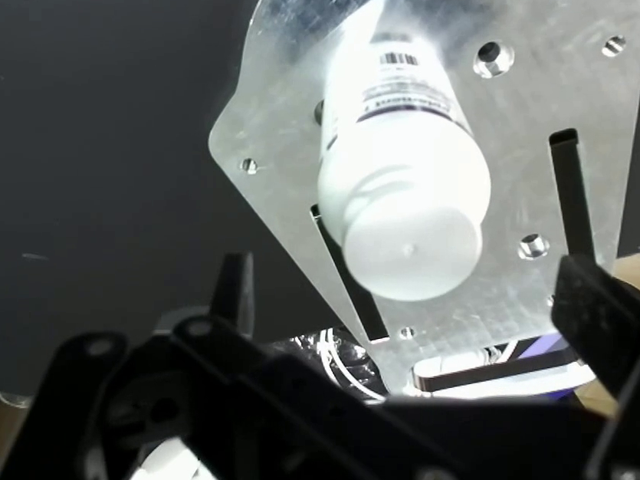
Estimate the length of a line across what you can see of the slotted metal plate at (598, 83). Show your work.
Real size ~ 19.1 cm
Edge pixels: (214, 125), (626, 186)
Apparent size = sqrt((626 - 214)**2 + (186 - 125)**2) = 416 px
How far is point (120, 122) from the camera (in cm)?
27.6
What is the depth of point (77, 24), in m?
0.251
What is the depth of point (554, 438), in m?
0.088
